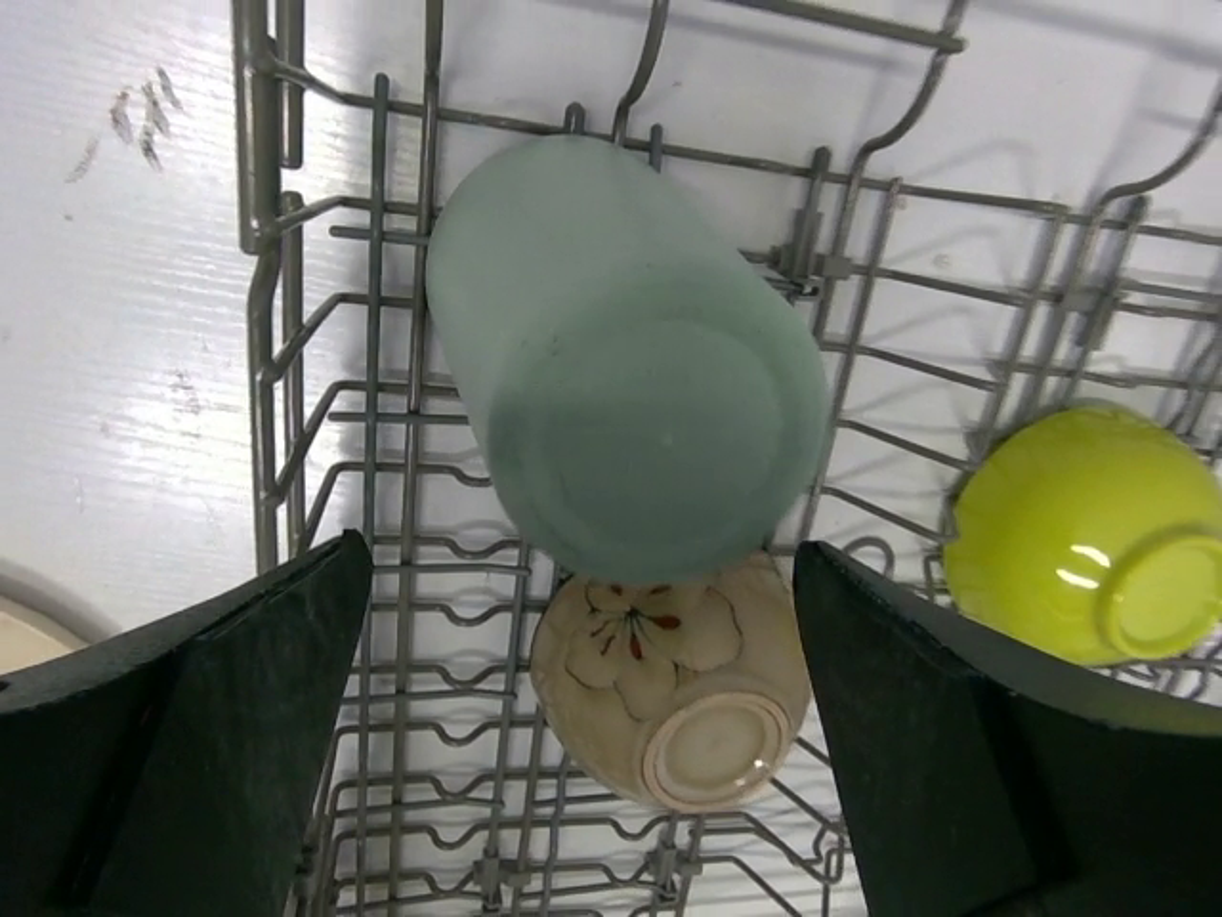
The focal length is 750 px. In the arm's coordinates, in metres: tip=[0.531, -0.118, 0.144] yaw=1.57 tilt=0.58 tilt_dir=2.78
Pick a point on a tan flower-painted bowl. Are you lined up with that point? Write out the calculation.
Tan flower-painted bowl: at (669, 698)
Spot straight below the gripper: (578, 552)
Error right in the image ≈ 0.040 m
Error up in the image ≈ -0.088 m
Image right, in the arm's axes = (cos(yaw), sin(yaw)) = (cos(1.57), sin(1.57)) = (0.001, 1.000)
Image up, in the arm's axes = (-sin(yaw), cos(yaw)) = (-1.000, 0.001)
Move = error right * image right + error up * image up = 0.040 * (0.001, 1.000) + (-0.088) * (-1.000, 0.001) = (0.088, 0.040) m
New position = tip + move = (0.531, -0.118) + (0.088, 0.040) = (0.619, -0.078) m
Distance to move = sqrt(0.088^2 + 0.040^2) = 0.097 m
Lined up (within 0.02 m)? 0.097 >= 0.02, so no
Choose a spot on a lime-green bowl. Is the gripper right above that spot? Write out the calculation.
Lime-green bowl: at (1089, 535)
Spot straight below the gripper: (578, 552)
Error right in the image ≈ 0.201 m
Error up in the image ≈ -0.048 m, ignoring height (the point only appears above the landing spot because of the viewpoint)
Image right, in the arm's axes = (cos(yaw), sin(yaw)) = (cos(1.57), sin(1.57)) = (0.001, 1.000)
Image up, in the arm's axes = (-sin(yaw), cos(yaw)) = (-1.000, 0.001)
Move = error right * image right + error up * image up = 0.201 * (0.001, 1.000) + (-0.048) * (-1.000, 0.001) = (0.048, 0.201) m
New position = tip + move = (0.531, -0.118) + (0.048, 0.201) = (0.579, 0.083) m
Distance to move = sqrt(0.048^2 + 0.201^2) = 0.207 m
Lined up (within 0.02 m)? 0.207 >= 0.02, so no
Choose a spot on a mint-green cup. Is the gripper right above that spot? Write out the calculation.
Mint-green cup: at (621, 363)
Spot straight below the gripper: (578, 552)
Error right in the image ≈ 0.004 m
Error up in the image ≈ 0.042 m
Image right, in the arm's axes = (cos(yaw), sin(yaw)) = (cos(1.57), sin(1.57)) = (0.001, 1.000)
Image up, in the arm's axes = (-sin(yaw), cos(yaw)) = (-1.000, 0.001)
Move = error right * image right + error up * image up = 0.004 * (0.001, 1.000) + 0.042 * (-1.000, 0.001) = (-0.042, 0.004) m
New position = tip + move = (0.531, -0.118) + (-0.042, 0.004) = (0.489, -0.114) m
Distance to move = sqrt((-0.042)^2 + 0.004^2) = 0.042 m
Lined up (within 0.02 m)? 0.042 >= 0.02, so no
